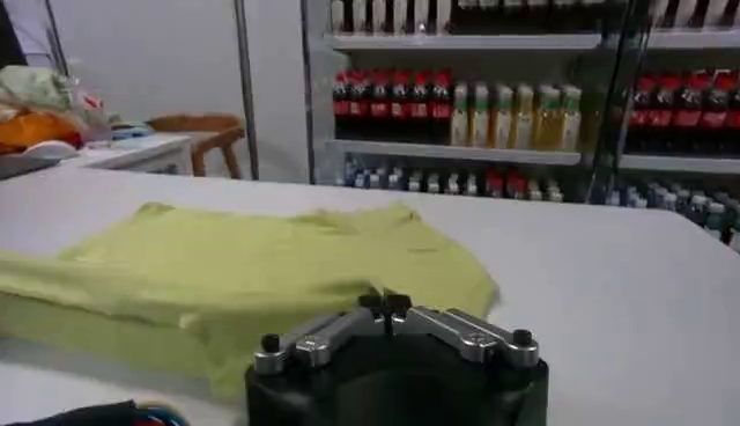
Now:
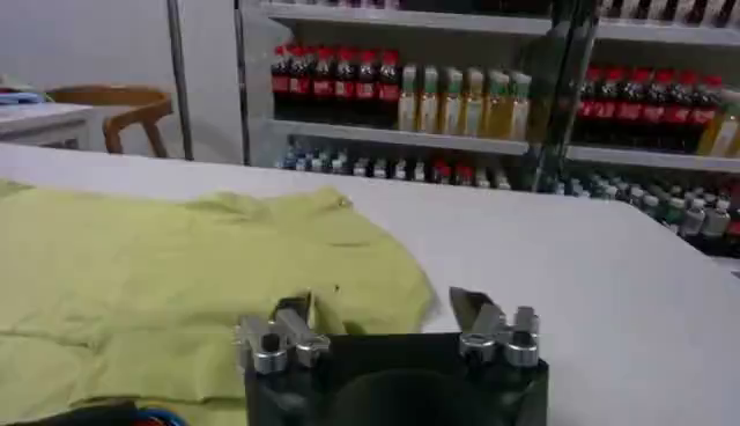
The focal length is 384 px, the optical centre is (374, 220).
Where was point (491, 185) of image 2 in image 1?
[544, 196]
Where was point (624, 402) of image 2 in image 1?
[652, 369]
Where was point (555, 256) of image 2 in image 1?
[600, 259]
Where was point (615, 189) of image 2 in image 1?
[675, 196]
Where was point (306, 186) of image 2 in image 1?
[379, 202]
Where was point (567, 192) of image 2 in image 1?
[622, 202]
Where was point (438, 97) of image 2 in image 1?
[489, 113]
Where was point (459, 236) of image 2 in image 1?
[514, 243]
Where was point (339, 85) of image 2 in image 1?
[395, 106]
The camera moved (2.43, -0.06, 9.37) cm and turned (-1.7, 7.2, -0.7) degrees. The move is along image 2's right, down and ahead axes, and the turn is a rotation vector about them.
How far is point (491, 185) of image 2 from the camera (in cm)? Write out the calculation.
Match in image 1: (544, 196)
Lens distortion: small
Without the rotation = (544, 196) rotated by (1.7, -7.2, 0.7) degrees = (490, 188)
Shift in y = 188 - 185 = 3 px, too small to triangulate
Depth ~ 135.0 cm
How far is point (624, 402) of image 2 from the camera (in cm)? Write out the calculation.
Match in image 1: (652, 369)
Lens distortion: small
Without the rotation = (652, 369) rotated by (1.7, -7.2, 0.7) degrees = (580, 348)
Shift in y = 348 - 402 = -54 px
Pixels from centre = 348 - 220 = 128 px
Depth = (focal length * move down - pixels from centre * move ahead) / shift = (384 * (-0.06) - 128 * 9.37) / (-54) = (-23.04 - 1199.36) / (-54) = -1222.4 / (-54) = 22.6 cm
